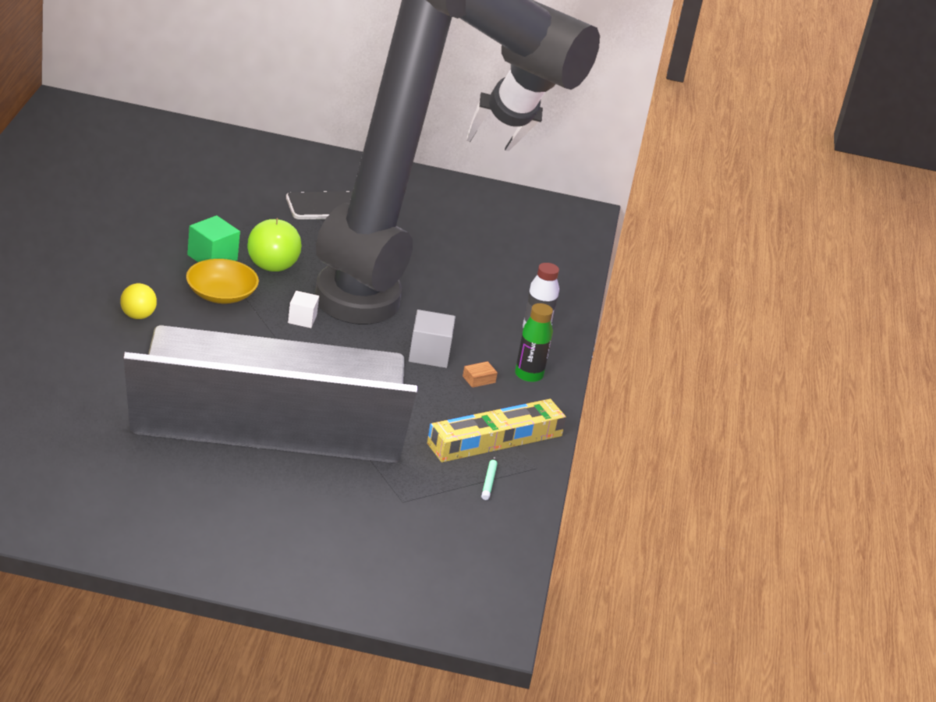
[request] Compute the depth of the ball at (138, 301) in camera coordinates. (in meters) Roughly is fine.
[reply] 2.6 m
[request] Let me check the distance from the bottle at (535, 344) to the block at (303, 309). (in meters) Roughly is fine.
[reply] 0.3 m
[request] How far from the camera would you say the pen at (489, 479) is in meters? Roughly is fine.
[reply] 2.4 m
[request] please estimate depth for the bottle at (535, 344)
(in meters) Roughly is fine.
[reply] 2.6 m
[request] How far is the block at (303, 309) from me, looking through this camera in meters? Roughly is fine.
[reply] 2.6 m
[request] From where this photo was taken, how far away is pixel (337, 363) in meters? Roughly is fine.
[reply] 2.6 m
